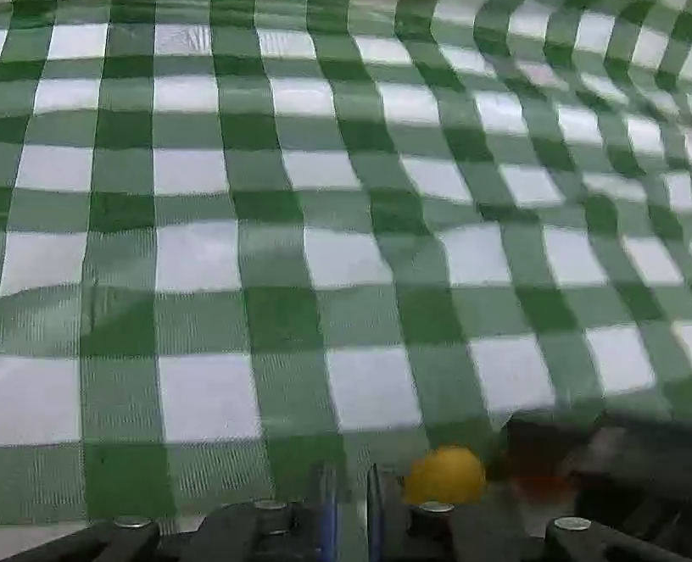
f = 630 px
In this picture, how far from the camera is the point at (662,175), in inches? ~15 in.
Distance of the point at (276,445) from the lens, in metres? ~0.21 m.
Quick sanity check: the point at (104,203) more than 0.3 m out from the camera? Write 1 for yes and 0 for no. 0
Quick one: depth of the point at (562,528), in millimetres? ~89 mm.
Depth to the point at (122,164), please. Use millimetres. ~270 mm.
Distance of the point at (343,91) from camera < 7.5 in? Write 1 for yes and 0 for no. 0
